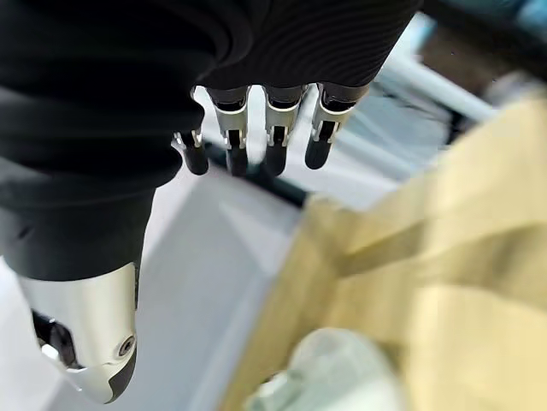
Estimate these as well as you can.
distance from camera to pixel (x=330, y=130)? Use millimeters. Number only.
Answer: 148
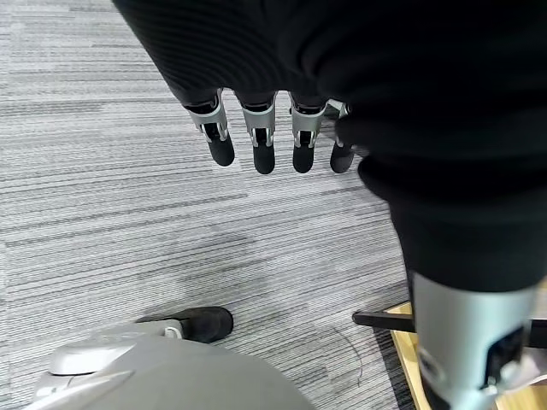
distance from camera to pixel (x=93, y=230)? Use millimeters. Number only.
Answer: 536
